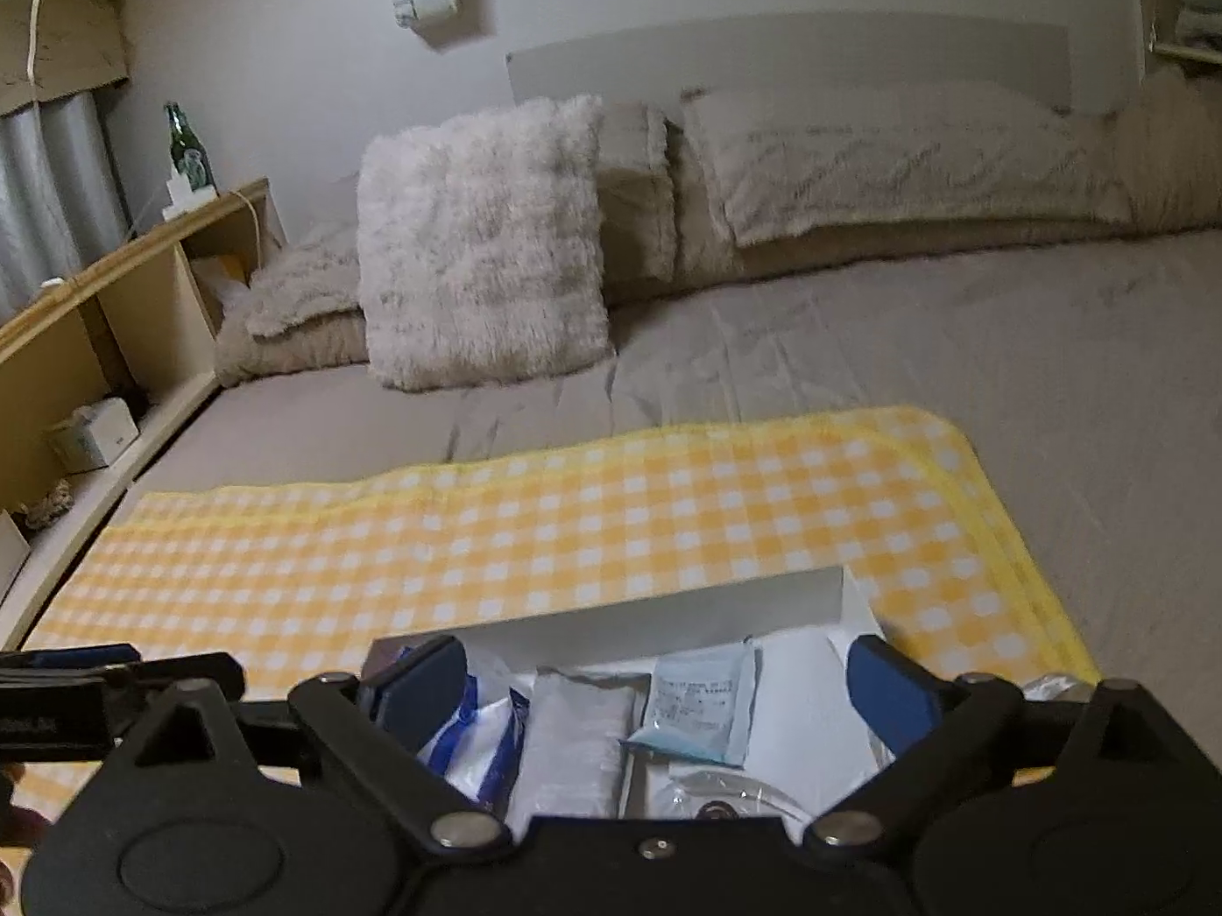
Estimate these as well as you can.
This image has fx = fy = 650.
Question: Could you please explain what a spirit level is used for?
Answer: A spirit level is used to check whether a surface is perfectly horizontal or vertical.

Question: Can you estimate how wide the small light blue packet @ 702,706 actually is? Tell me briefly.
Answer: About 6.3 centimetres across.

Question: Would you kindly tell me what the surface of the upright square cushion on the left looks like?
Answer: It looks fluffy and shaggy, like long soft fur.

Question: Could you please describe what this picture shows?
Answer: A black gripper with blue pads is held over an open white box of packets on a checked cloth, on a bed with fluffy pillows at the far end.

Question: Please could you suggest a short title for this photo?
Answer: Gripper above a bed

Question: what is distance of the small light blue packet @ 702,706 to the camera
Answer in a sentence.
Answer: That's 37.0 centimetres.

